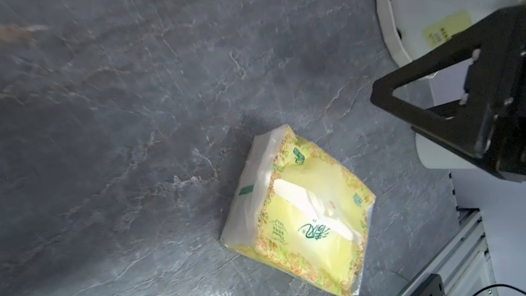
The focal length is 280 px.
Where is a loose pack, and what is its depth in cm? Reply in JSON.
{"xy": [300, 215], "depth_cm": 21.1}
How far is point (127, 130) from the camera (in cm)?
18.8
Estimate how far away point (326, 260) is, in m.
0.22
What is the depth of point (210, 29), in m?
0.23
